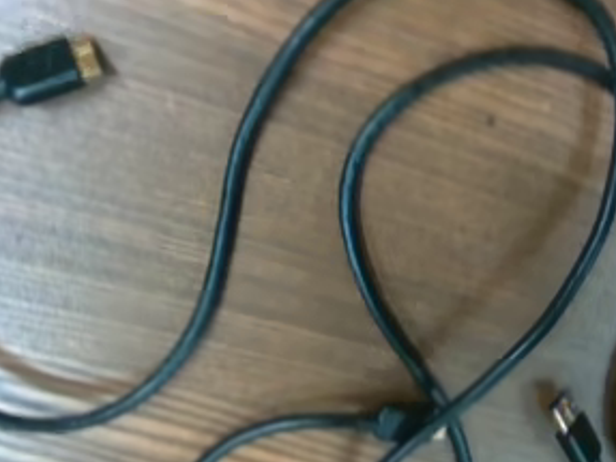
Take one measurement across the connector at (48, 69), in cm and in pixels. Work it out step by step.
Actual size ~ 2.8 cm
Endpoints: (7, 85), (99, 50)
Apparent size = sqrt((99 - 7)**2 + (85 - 50)**2) = 98 px
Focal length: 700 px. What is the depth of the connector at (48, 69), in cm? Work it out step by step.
Distance = focal length * actual size / apparent size = 700 * 2.8 / 98 = 20.0 cm
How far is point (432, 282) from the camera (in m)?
0.249
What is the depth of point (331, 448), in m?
0.270
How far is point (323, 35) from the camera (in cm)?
21.4
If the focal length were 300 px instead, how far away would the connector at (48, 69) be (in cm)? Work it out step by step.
Distance = focal length * actual size / apparent size = 300 * 2.8 / 98 = 8.6 cm
